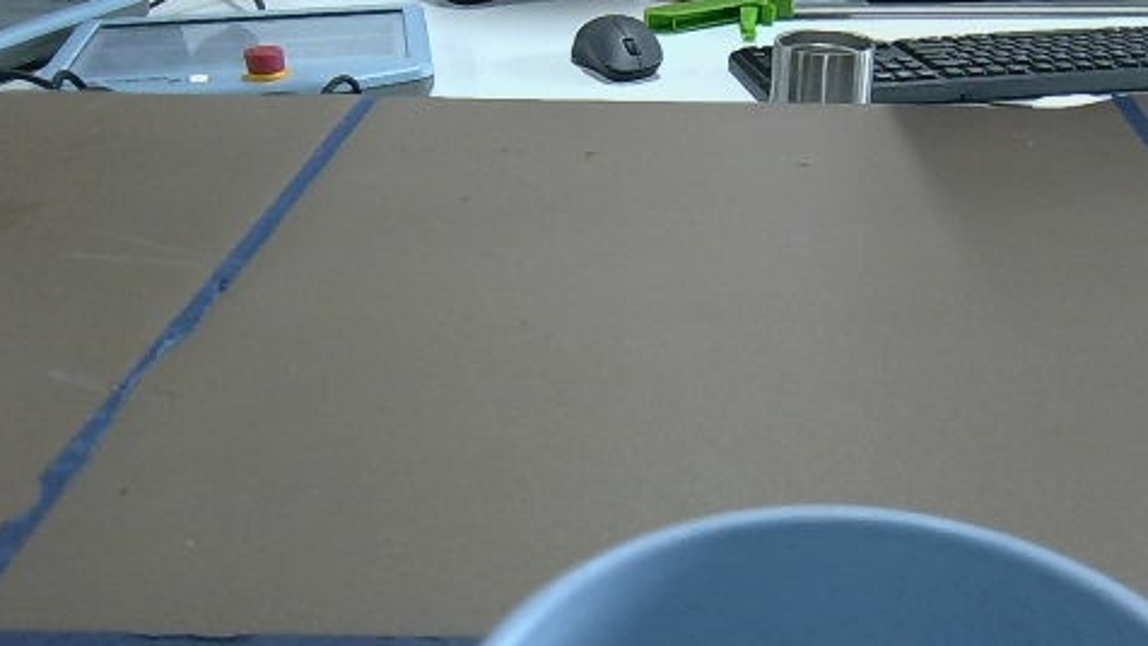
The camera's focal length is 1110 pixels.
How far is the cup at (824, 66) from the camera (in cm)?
61.7
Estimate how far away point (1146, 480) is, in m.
0.314
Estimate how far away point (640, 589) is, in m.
0.169
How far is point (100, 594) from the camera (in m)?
0.269
